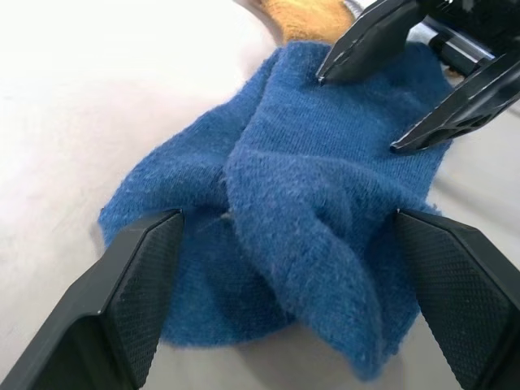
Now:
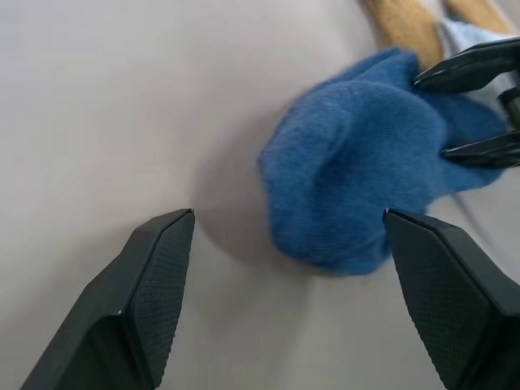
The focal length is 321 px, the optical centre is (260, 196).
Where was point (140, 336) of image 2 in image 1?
on the gripper
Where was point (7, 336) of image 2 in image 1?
out of view
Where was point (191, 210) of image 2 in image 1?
on the gripper
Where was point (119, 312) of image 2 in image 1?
on the gripper
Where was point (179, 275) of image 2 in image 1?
on the gripper
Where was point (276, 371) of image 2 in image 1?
out of view
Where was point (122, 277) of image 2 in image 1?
on the gripper
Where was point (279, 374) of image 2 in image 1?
out of view
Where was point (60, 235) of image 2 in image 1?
out of view
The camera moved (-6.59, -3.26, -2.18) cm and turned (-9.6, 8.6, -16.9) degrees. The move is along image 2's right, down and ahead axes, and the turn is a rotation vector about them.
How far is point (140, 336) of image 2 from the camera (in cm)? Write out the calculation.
Match in image 1: it moves with the camera, so can't triangulate
Depth by eye ≈ 6.1 cm
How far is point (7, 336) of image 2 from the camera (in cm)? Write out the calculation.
Match in image 1: out of view, so can't triangulate
Depth by eye ≈ 7.6 cm
